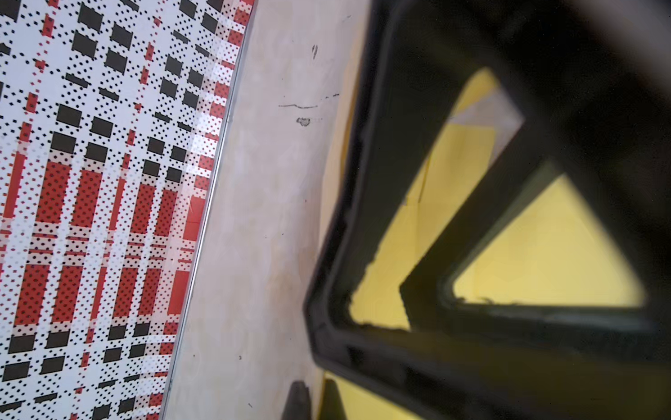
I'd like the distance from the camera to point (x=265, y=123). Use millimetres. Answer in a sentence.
It's roughly 386 mm from the lens.
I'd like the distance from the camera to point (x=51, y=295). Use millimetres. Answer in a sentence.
It's roughly 341 mm from the lens.
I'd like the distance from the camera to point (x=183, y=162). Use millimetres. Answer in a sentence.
It's roughly 460 mm from the lens.
